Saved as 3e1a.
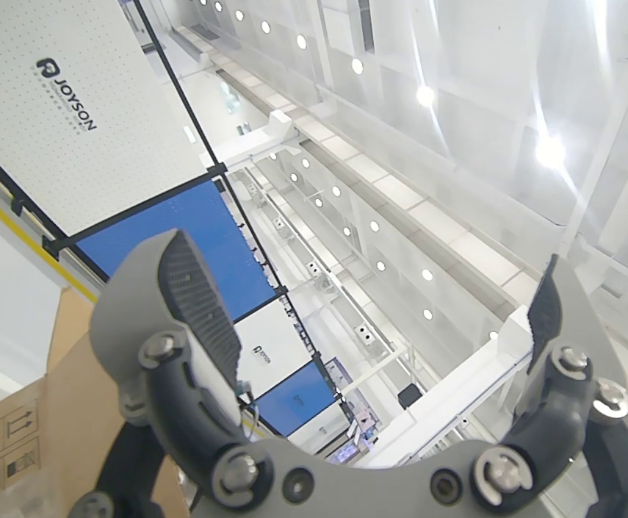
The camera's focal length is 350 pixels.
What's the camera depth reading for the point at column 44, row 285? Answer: 212 centimeters
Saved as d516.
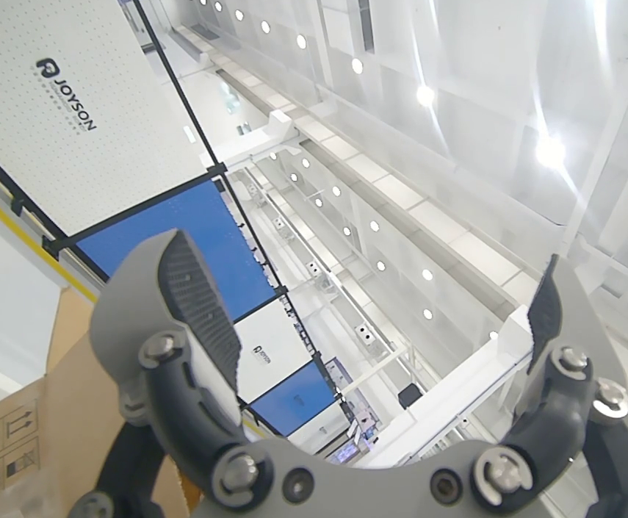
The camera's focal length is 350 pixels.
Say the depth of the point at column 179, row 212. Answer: 268 centimeters
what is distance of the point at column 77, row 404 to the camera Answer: 31 centimeters
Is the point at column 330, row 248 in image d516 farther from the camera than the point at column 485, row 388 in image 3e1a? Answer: yes
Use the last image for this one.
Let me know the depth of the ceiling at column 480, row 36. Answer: 434 centimeters
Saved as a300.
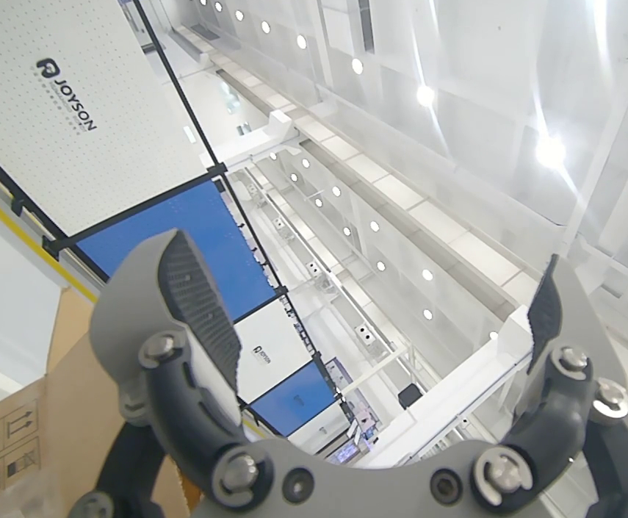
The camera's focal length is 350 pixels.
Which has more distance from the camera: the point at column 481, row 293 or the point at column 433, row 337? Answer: the point at column 433, row 337
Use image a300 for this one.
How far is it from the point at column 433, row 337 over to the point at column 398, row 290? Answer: 142 centimeters
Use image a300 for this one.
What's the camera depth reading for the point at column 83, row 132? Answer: 213 centimeters
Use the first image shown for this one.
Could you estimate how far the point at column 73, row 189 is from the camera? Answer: 231 centimeters
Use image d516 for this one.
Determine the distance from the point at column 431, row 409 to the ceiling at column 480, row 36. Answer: 595 centimeters
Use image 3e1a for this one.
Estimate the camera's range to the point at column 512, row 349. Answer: 571 centimeters
